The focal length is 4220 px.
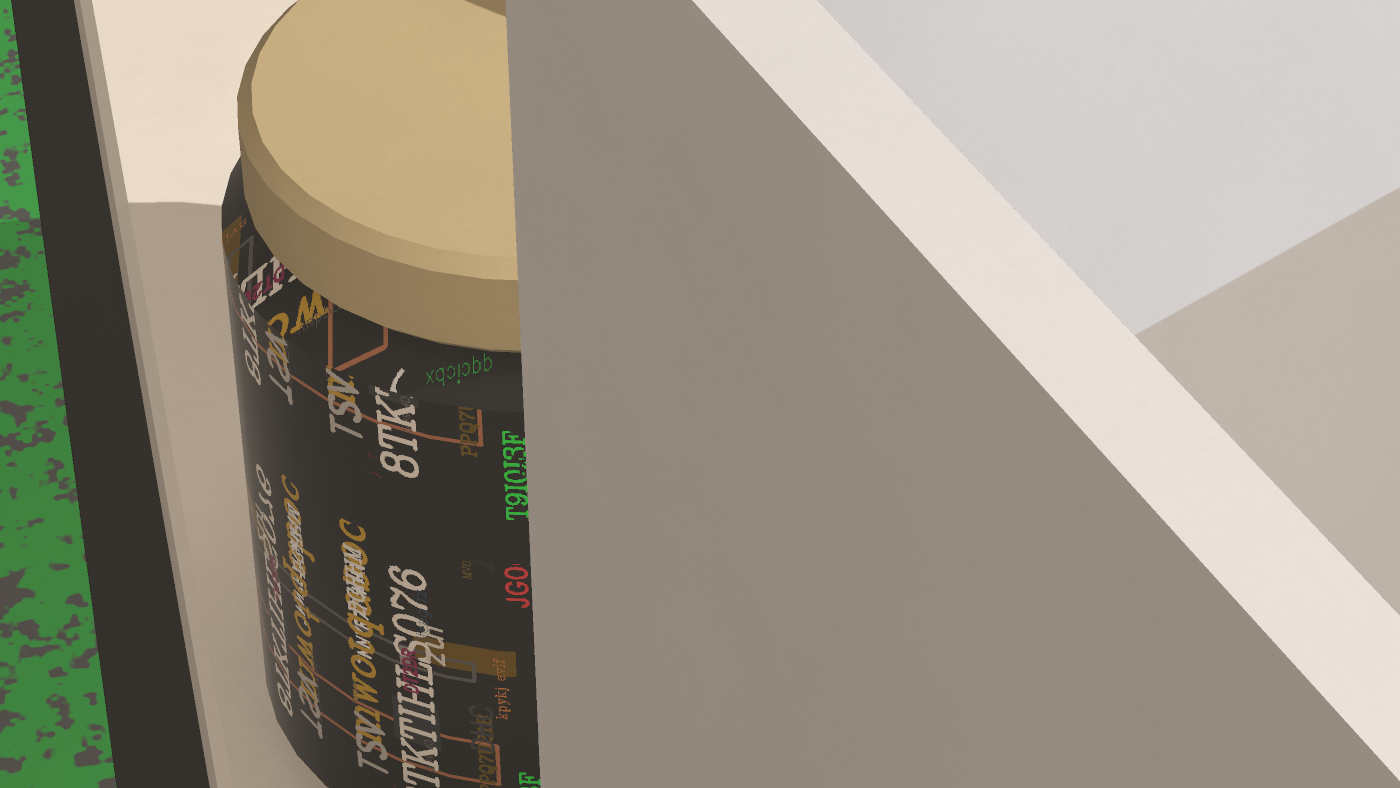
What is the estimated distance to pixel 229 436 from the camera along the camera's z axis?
0.654 m

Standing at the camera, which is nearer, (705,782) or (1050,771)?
(1050,771)

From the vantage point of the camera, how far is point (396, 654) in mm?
557

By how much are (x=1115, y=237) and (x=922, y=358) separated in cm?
11.1

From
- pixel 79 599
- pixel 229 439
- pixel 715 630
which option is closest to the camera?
pixel 715 630

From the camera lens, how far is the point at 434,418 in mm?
527

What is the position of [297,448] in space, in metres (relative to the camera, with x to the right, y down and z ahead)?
(-0.052, 0.007, 0.547)

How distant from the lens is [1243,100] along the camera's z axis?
0.437m

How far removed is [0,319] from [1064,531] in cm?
140.7

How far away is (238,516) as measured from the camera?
63.9cm

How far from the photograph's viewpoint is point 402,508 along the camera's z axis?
539mm

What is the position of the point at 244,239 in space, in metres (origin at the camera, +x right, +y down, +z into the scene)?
(-0.059, -0.020, 0.548)

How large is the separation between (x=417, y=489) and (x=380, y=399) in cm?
1.4

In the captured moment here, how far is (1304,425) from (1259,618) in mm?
180

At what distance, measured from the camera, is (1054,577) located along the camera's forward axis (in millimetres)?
323

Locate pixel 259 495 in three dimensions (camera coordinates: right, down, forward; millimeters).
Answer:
(-59, 14, 567)

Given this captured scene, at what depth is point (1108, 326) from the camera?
32.0 centimetres

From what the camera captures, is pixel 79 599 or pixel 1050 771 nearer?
pixel 1050 771

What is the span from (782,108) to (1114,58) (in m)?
0.089

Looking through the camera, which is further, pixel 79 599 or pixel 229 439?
pixel 79 599

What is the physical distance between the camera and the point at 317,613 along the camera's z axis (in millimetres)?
564

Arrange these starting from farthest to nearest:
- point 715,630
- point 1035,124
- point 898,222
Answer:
point 1035,124
point 715,630
point 898,222

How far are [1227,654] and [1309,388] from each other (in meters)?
0.173
